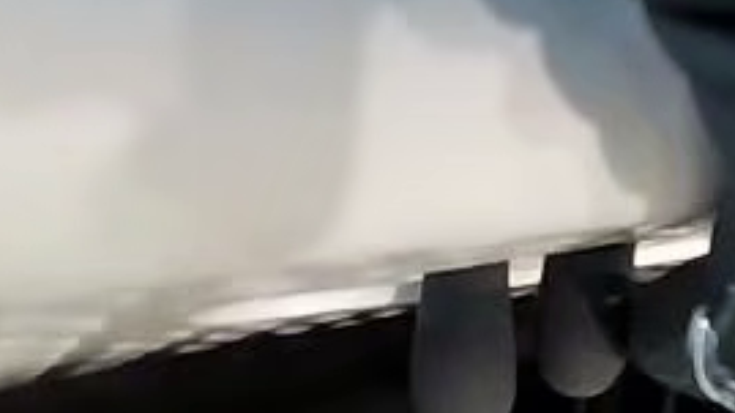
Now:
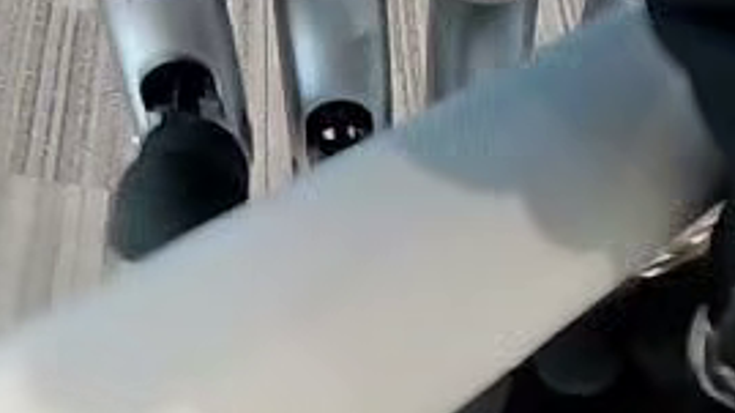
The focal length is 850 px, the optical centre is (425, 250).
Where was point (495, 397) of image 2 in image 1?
on the gripper
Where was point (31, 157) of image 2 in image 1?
out of view
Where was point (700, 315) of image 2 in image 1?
on the gripper
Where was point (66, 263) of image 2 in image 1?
out of view
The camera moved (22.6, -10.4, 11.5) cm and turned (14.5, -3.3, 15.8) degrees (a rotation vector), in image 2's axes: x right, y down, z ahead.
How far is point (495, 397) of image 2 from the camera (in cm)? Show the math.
Same point in image 1: it moves with the camera, so can't triangulate
Estimated depth ~ 11.9 cm
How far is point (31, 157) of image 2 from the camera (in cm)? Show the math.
Same point in image 1: out of view, so can't triangulate
Estimated depth ~ 75.1 cm
